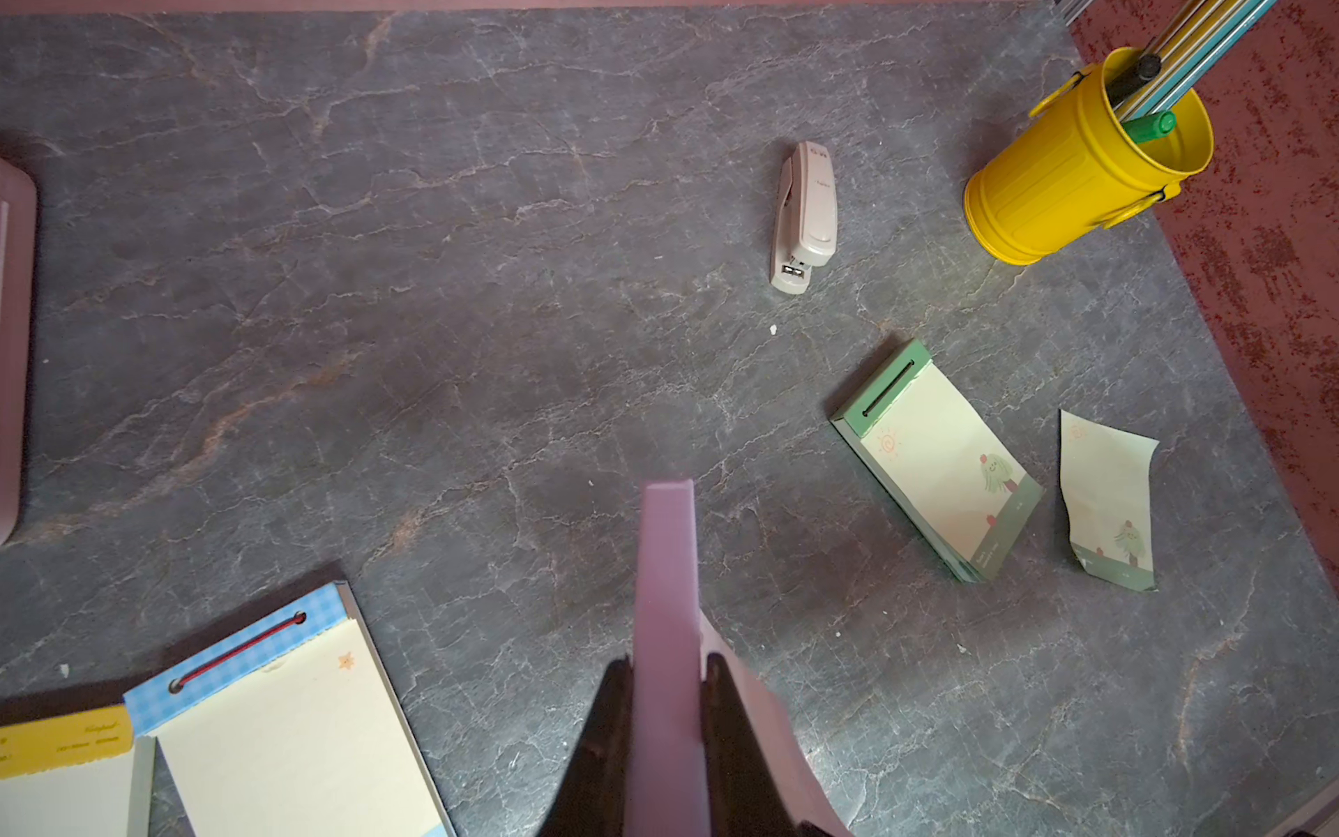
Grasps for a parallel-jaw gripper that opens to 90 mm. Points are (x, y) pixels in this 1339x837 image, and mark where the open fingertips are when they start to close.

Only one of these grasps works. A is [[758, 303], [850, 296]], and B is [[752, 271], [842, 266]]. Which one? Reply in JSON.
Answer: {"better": "B", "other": "slips"}

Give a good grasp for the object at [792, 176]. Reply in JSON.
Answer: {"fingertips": [[753, 226], [840, 239]]}

